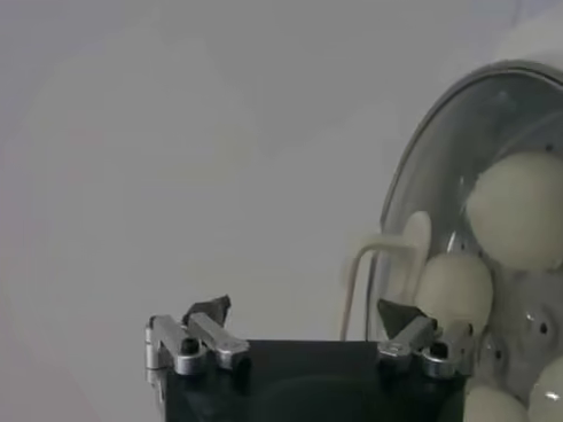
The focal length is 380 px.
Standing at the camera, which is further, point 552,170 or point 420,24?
point 420,24

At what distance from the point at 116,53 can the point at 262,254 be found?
345mm

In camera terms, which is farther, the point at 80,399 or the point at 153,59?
the point at 80,399

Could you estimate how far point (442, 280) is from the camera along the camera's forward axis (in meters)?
0.292

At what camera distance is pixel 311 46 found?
523 mm

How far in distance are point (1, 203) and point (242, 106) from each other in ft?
1.197

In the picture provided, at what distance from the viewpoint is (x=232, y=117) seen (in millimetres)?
534

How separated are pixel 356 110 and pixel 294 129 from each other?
0.093 m

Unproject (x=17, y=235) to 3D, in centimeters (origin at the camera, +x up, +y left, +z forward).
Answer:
(-3.5, 37.7, 54.3)

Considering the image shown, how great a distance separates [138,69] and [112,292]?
32.6 cm

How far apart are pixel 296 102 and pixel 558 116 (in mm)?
349

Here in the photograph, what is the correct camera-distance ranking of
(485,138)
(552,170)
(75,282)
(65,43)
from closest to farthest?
(552,170) < (485,138) < (65,43) < (75,282)

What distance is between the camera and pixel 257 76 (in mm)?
526

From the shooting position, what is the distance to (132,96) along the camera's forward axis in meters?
0.523

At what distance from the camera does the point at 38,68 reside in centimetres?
50.6

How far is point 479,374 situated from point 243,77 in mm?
445

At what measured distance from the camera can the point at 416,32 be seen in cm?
52.4

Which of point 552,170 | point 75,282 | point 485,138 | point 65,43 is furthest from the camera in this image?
point 75,282

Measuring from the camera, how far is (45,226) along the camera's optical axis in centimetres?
54.6

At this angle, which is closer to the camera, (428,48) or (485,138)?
(485,138)

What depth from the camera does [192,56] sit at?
0.518 m

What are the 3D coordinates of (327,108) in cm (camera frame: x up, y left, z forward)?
(14.7, -6.6, 53.9)

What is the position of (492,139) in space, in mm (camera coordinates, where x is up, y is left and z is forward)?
(53, -158, 276)
